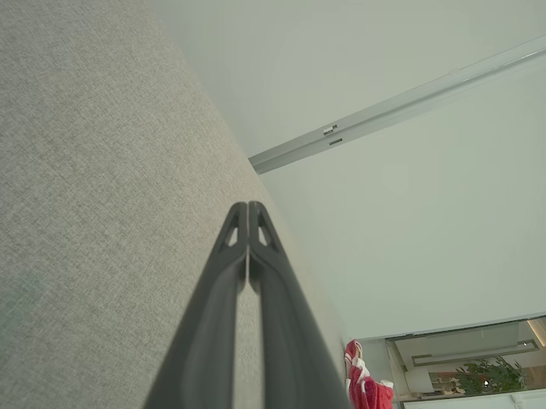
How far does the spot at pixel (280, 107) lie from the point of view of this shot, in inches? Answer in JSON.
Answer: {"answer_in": 25.8}
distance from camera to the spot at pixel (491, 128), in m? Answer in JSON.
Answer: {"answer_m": 0.661}
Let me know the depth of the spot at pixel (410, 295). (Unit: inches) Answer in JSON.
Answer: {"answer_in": 41.3}
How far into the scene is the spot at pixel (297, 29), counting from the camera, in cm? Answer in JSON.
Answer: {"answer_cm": 55.0}
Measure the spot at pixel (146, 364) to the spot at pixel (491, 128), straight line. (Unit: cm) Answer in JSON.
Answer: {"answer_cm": 80.0}
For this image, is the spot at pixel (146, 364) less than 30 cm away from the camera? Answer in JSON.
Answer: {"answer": true}
